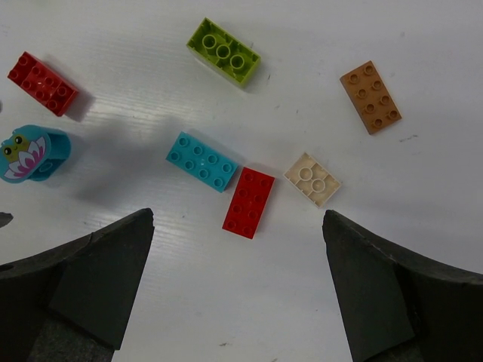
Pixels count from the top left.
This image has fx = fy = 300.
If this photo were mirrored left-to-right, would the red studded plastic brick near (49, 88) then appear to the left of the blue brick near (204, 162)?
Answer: no
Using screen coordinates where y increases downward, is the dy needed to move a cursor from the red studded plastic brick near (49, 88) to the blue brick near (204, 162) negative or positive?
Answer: positive
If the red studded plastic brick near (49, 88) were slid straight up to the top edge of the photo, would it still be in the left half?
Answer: yes
